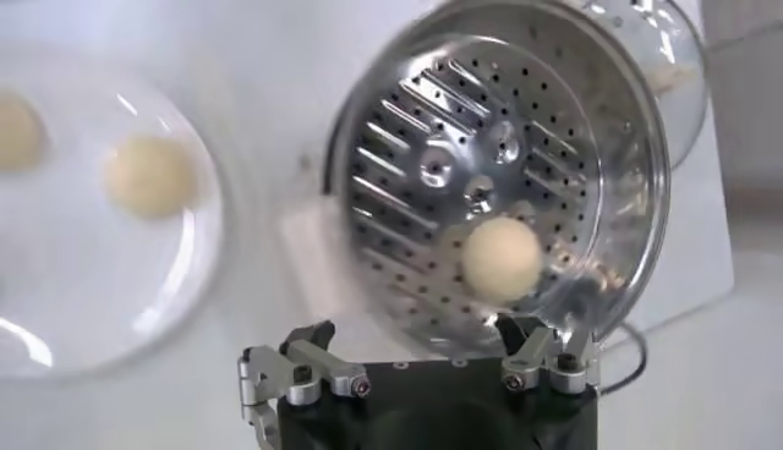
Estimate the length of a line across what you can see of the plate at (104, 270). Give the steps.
Actual size ≈ 30.5 cm
Edges: (111, 70), (111, 363)
Apparent size = 363 − 70 = 293 px
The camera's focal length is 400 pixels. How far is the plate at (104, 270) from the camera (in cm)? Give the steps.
Distance from the camera = focal length × actual size / apparent size = 400 × 30.5 / 293 = 41.6 cm
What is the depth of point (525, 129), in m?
0.384
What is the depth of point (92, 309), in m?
0.420
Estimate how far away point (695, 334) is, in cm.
59.0
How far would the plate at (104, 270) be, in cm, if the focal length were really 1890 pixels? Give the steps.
Distance from the camera = focal length × actual size / apparent size = 1890 × 30.5 / 293 = 196.7 cm
